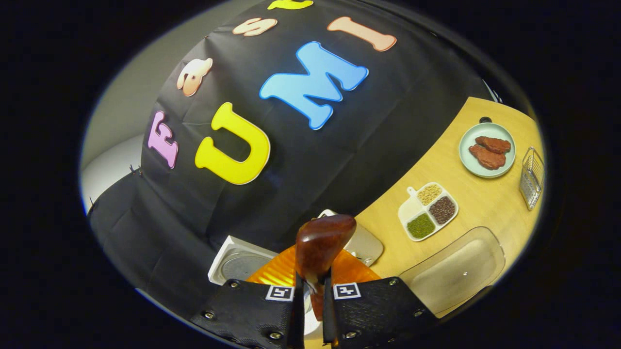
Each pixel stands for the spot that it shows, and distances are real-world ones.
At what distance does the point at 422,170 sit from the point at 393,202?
0.164 metres

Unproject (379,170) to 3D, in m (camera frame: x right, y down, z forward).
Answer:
(0.270, -0.033, 0.585)

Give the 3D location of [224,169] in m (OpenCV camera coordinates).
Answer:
(-0.363, -0.037, 0.578)

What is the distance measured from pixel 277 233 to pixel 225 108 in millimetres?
672

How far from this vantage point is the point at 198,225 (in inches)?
26.58

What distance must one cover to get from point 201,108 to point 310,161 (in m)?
0.554

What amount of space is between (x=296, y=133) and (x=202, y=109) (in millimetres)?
448

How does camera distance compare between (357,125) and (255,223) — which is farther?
(255,223)

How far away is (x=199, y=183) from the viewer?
1.989 feet

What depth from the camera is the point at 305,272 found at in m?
0.080

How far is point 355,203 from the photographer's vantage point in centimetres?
64.1

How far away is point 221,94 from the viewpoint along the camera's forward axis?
0.468m

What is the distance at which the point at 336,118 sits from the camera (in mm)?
519

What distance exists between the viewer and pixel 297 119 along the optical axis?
1.715ft

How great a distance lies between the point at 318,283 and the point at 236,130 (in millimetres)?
601

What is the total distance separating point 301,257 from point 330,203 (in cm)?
57.5

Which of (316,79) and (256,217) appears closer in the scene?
(316,79)

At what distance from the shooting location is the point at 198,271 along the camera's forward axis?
21.04 inches

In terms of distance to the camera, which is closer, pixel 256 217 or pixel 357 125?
pixel 357 125

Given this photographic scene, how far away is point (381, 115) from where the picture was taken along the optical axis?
0.498 m

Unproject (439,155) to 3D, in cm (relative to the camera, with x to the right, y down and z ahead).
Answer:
(43.5, -8.6, 39.5)
